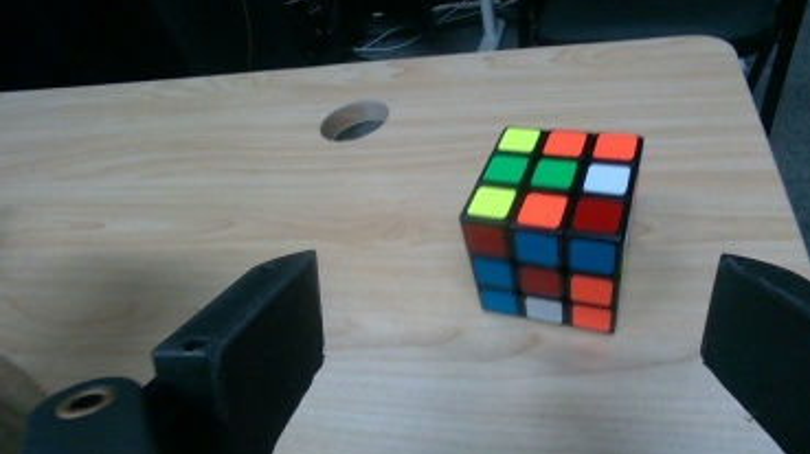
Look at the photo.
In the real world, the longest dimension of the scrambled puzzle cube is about 0.075 m.
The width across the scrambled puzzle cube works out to 0.054 m.
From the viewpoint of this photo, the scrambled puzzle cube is 0.158 m away.
